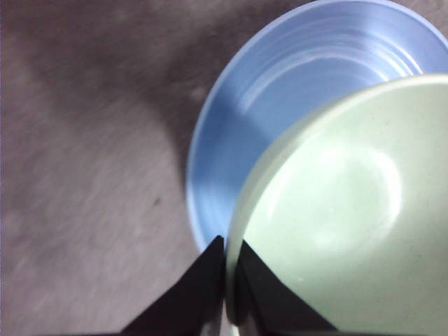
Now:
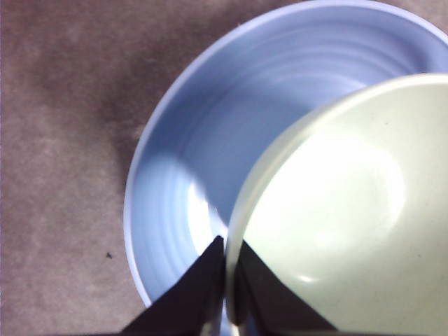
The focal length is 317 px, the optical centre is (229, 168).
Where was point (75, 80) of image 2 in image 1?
[150, 43]
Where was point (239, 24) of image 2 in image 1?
[285, 12]
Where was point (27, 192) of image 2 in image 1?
[96, 137]
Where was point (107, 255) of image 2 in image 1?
[157, 200]
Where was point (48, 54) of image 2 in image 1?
[130, 18]
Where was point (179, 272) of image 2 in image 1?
[220, 218]
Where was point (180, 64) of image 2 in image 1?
[236, 38]
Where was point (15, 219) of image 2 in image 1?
[81, 161]
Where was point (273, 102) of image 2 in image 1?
[307, 77]
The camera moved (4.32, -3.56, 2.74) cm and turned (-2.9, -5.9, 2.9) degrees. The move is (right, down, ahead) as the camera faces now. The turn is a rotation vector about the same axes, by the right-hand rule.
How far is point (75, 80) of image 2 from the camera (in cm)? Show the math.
In image 1: (150, 43)
Lens distortion: small
Without the rotation = (150, 43) rotated by (2.9, 5.9, -2.9) degrees = (176, 30)
Disparity in x = 176 − 75 = 101 px
Pixels from centre = 176 − 229 = -53 px
Depth = (focal length × move right − pixels from centre × move ahead) / disparity = (317 × 4.32 − (-53) × 2.74) / 101 = (1369.44 − (-145.22)) / 101 = 1514.66 / 101 = 15.0 cm
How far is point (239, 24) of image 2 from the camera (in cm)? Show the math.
In image 1: (285, 12)
Lens distortion: small
Without the rotation = (285, 12) rotated by (2.9, 5.9, -2.9) degrees = (313, -16)
Disparity in x = 313 − 239 = 74 px
Pixels from centre = 313 − 229 = 84 px
Depth = (focal length × move right − pixels from centre × move ahead) / disparity = (317 × 4.32 − 84 × 2.74) / 74 = (1369.44 − 230.16) / 74 = 1139.28 / 74 = 15.4 cm
